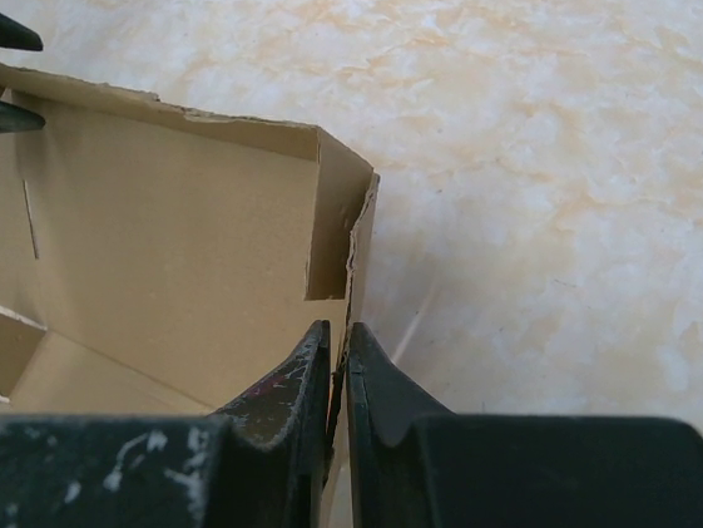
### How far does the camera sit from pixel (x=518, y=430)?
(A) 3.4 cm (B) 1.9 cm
A

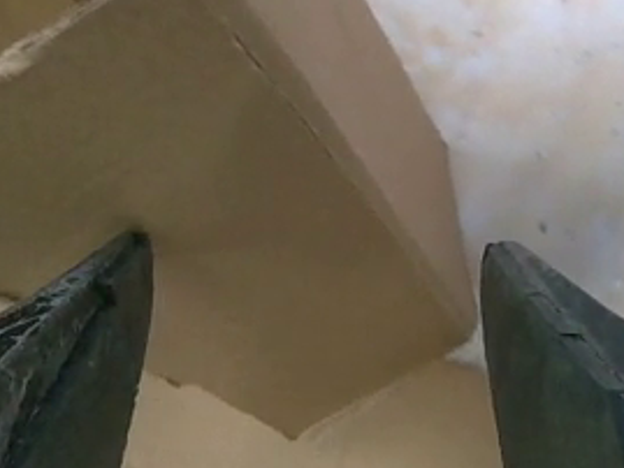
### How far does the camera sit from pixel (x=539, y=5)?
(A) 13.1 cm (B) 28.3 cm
B

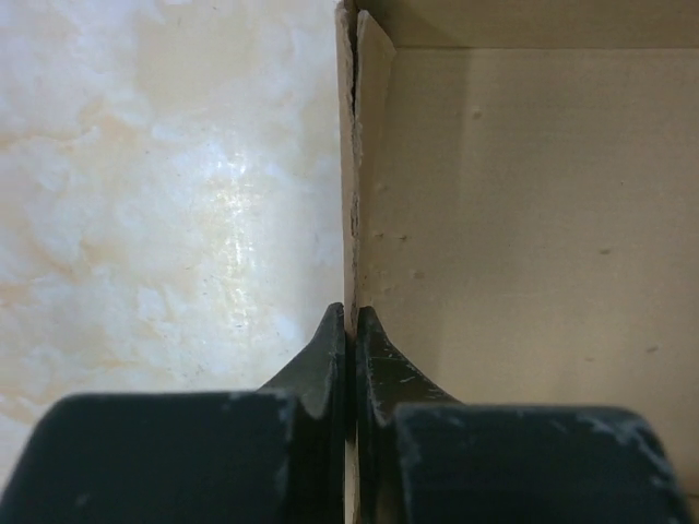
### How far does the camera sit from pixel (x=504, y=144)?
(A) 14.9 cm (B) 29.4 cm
A

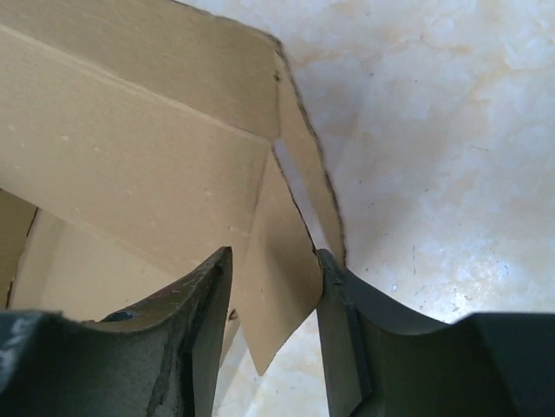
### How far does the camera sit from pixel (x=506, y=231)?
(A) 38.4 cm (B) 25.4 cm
B

